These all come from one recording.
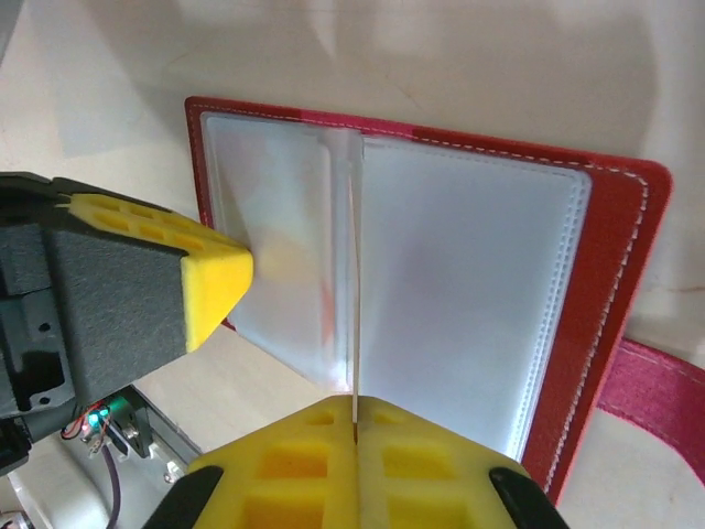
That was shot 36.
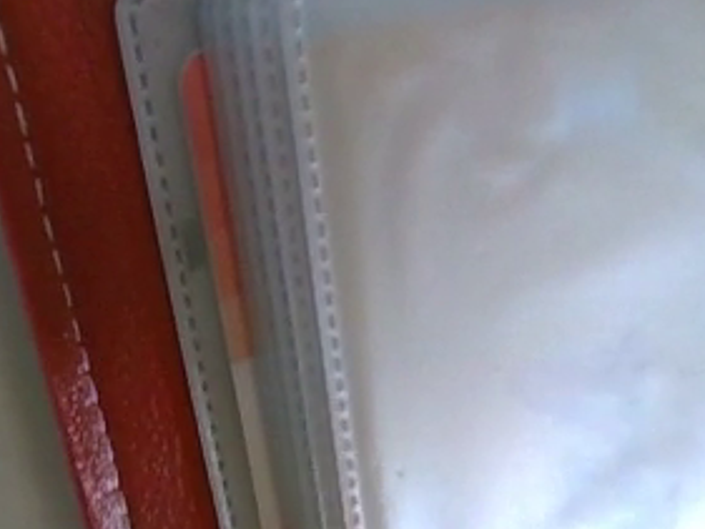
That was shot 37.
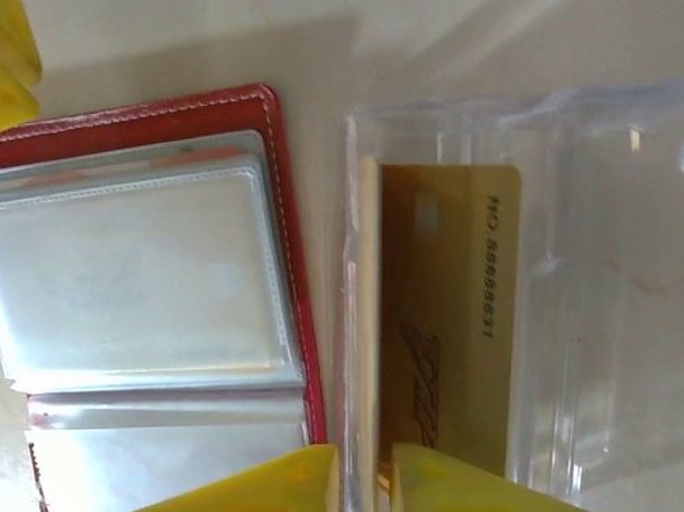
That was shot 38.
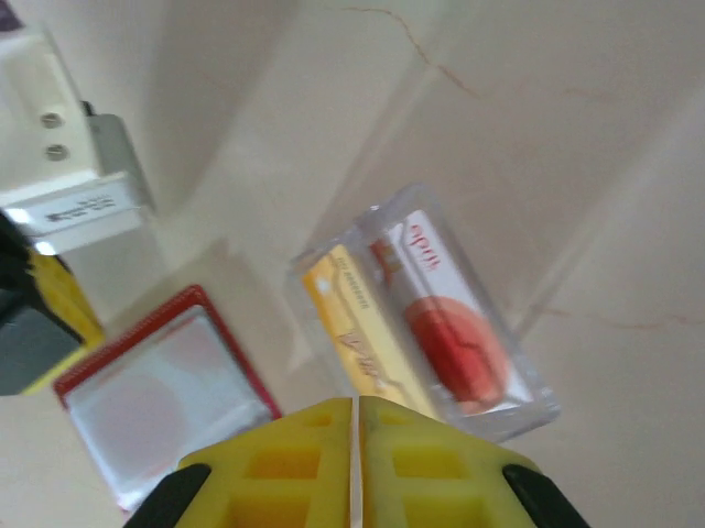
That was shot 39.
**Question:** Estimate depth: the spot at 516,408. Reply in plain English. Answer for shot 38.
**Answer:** That's 0.138 metres.

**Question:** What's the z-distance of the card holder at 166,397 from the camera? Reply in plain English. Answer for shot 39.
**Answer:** Somewhere near 0.227 metres.

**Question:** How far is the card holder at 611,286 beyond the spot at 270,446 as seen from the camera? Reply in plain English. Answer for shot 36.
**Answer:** Estimated 0.023 metres.

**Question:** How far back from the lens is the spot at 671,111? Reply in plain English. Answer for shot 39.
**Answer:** 0.220 metres.

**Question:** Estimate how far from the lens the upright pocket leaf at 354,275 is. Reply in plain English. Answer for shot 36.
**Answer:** About 0.138 metres from the camera.

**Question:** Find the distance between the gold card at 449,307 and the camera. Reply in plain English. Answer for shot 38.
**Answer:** 0.100 metres from the camera.

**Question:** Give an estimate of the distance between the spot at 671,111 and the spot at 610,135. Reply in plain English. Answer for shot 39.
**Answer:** ~0.033 metres

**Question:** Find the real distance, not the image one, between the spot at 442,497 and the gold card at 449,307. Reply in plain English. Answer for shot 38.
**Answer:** My estimate is 0.039 metres.

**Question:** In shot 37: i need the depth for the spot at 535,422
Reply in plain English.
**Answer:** Roughly 0.096 metres from the viewpoint.

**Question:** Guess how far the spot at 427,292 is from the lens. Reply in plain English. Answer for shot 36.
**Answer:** Roughly 0.124 metres from the viewpoint.

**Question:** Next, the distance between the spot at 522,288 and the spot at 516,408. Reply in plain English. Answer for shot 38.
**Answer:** Looks like 0.033 metres.

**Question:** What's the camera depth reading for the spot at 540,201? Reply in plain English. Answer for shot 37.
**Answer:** It's about 0.086 metres away.

